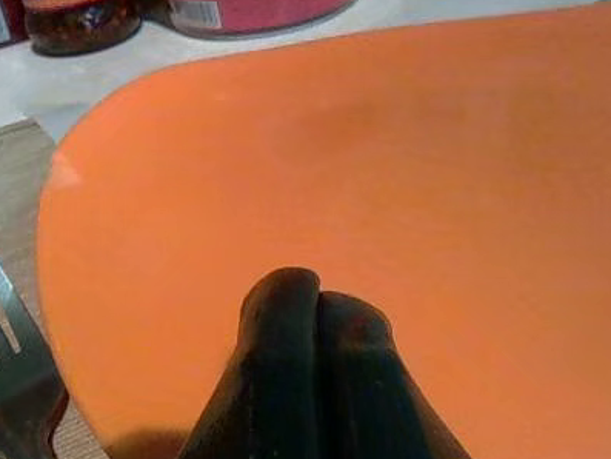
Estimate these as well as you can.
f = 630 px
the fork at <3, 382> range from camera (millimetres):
133
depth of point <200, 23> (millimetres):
314
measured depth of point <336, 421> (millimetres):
65
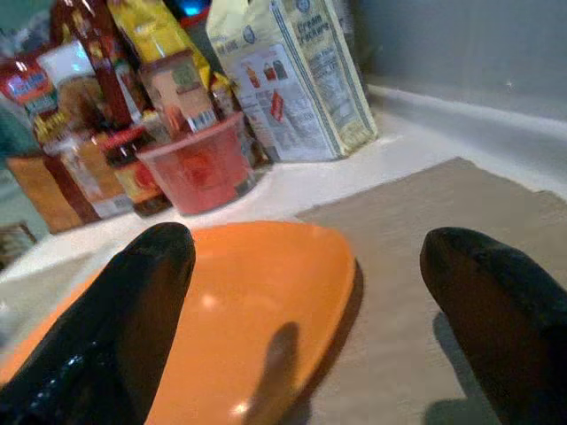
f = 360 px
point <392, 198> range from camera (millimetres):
276
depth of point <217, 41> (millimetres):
418
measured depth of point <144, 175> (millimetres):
444
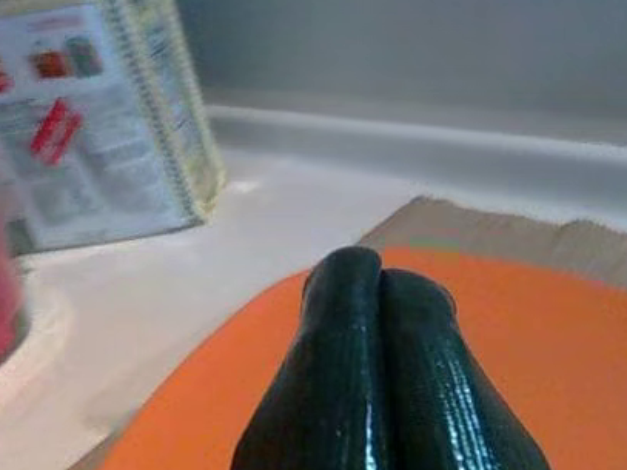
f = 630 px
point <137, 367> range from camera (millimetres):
271
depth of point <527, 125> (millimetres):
330
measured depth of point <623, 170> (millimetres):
298
